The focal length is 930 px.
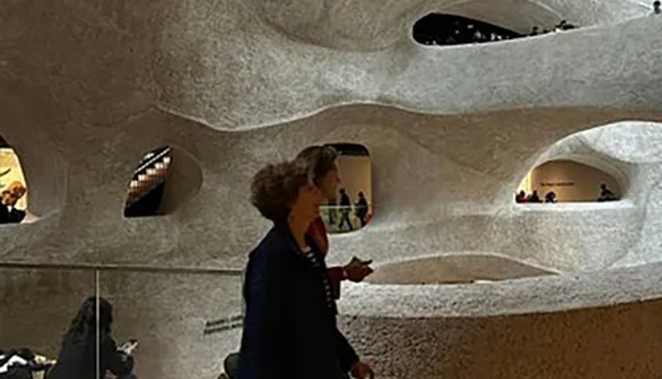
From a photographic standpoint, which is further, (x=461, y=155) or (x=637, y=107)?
(x=461, y=155)

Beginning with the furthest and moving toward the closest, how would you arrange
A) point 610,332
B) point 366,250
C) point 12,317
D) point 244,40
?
point 366,250
point 244,40
point 12,317
point 610,332

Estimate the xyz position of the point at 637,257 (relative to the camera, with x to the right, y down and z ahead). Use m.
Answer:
(7.21, 1.58, 22.08)

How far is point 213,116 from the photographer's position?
14155 mm

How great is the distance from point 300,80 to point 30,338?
976 cm

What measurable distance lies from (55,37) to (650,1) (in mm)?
15211

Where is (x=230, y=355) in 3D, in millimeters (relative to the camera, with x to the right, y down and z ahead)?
(-610, 1011, 5686)

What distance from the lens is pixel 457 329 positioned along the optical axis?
12.6 feet

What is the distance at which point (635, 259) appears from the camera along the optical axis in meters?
21.9

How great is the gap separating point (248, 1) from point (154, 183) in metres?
7.04

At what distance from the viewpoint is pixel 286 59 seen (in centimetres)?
1537

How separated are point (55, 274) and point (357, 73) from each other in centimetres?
1088

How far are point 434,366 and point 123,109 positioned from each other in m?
10.0

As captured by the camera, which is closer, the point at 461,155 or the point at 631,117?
the point at 631,117

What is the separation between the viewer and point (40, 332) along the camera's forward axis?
248 inches

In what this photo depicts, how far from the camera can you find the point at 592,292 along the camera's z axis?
4.35m

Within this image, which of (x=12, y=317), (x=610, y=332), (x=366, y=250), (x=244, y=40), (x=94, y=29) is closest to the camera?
(x=610, y=332)

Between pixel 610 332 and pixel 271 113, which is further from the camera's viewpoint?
pixel 271 113

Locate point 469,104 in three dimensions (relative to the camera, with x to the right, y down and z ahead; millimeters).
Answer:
(2481, -1531, 16680)

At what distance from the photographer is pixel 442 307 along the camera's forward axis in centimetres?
397

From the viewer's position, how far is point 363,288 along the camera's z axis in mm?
4333

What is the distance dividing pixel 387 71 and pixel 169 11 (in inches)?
223

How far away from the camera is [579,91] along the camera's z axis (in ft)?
49.8
